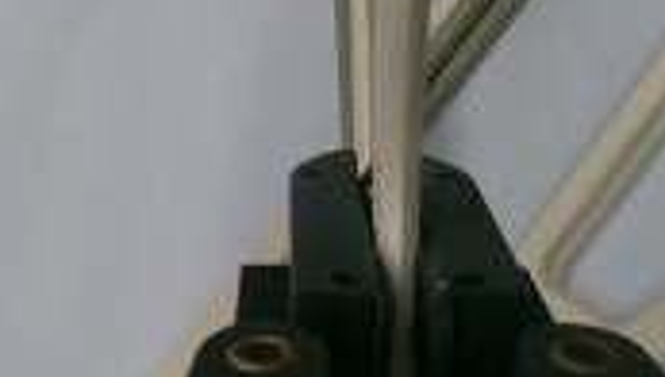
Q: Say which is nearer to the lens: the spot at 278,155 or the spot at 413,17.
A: The spot at 413,17
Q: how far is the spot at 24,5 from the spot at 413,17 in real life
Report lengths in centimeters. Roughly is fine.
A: 26 centimetres
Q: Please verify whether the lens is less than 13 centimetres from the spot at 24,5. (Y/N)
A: N
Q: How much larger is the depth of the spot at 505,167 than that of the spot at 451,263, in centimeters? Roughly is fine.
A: 10 centimetres
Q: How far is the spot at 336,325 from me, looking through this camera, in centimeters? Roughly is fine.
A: 8 centimetres
